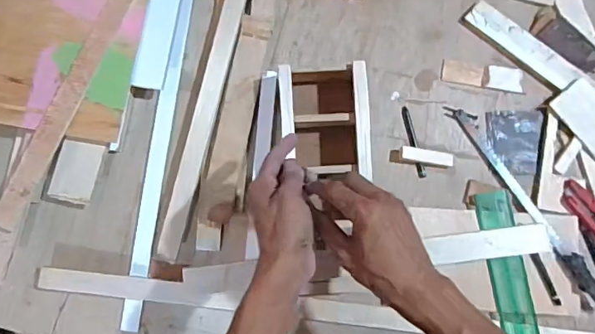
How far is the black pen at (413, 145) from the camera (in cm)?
65.2
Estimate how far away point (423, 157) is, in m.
0.639
